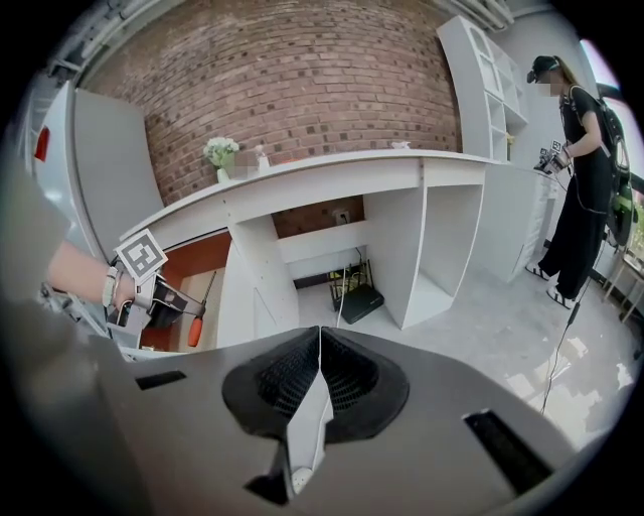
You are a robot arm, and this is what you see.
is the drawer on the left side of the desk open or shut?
open
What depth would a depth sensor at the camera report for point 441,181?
34.7 cm, roughly.
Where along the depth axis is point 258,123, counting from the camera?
Roughly 62.2 cm.
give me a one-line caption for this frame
A gripper-wearing hand reaches toward a screwdriver at a white desk in a brick-walled room while another person stands on the right.
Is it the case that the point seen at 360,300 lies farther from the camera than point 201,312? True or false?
true
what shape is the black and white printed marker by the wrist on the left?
square
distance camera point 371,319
Depth: 75.3 cm.
